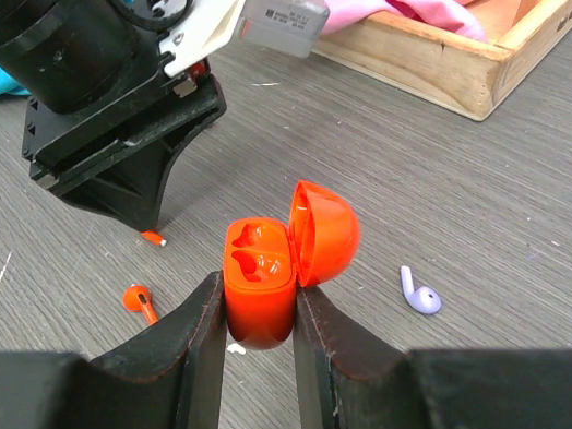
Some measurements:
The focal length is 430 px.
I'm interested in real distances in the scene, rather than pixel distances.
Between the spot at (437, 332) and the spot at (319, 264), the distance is 0.157m.
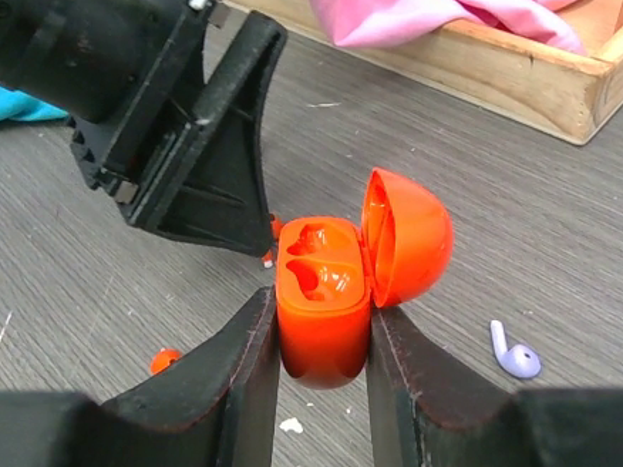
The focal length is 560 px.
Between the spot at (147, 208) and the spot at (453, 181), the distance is 0.195m.
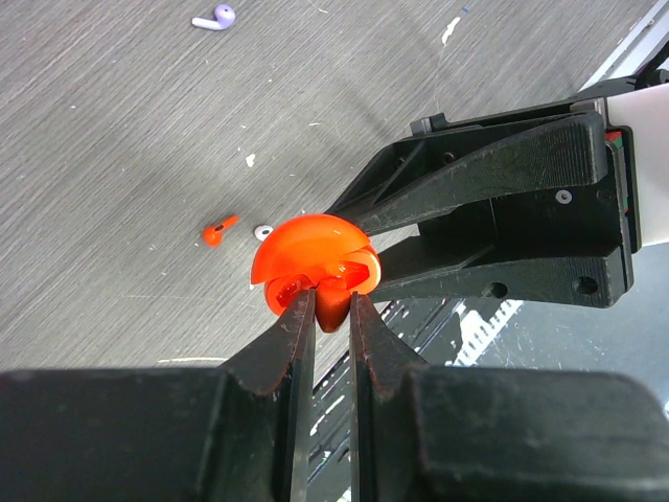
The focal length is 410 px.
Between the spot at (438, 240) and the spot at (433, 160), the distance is 0.039m.
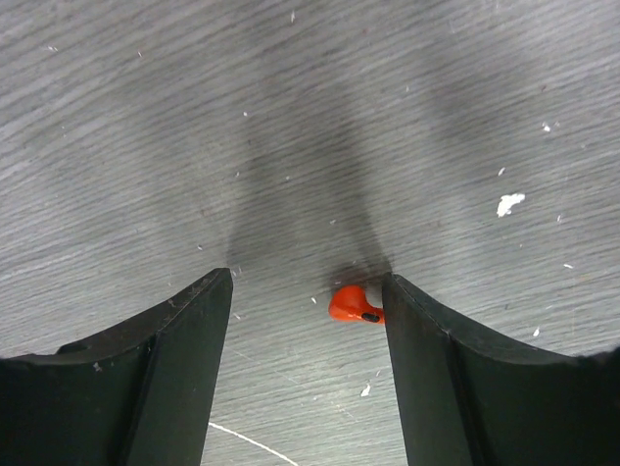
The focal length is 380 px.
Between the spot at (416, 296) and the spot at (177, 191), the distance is 0.092m.
